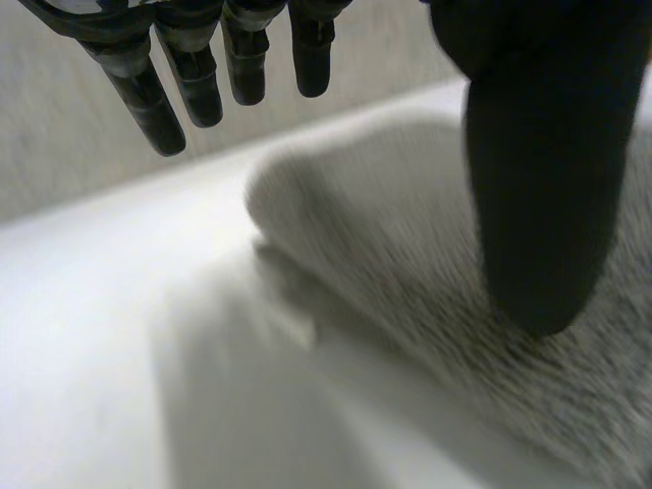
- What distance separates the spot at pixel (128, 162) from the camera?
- I'd say 61.1 centimeters.
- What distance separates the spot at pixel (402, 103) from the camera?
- I'd say 76.8 centimeters.
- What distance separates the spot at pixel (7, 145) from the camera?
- I'd say 53.6 centimeters.
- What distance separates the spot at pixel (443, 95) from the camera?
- I'd say 78.2 centimeters.
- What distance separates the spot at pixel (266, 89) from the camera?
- I'd say 67.4 centimeters.
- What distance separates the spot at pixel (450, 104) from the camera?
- I'd say 73.8 centimeters.
